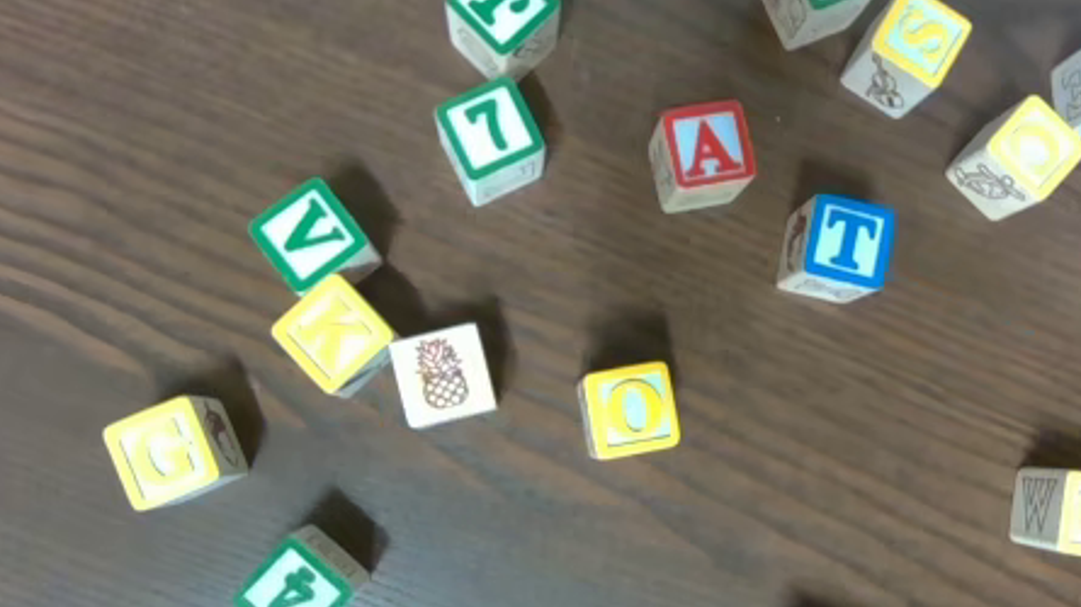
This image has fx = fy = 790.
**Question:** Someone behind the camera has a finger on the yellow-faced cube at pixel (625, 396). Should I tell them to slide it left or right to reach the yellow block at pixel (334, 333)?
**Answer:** left

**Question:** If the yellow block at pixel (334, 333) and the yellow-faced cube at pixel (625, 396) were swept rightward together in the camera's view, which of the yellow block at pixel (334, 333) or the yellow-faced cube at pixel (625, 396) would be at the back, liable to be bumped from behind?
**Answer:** the yellow block

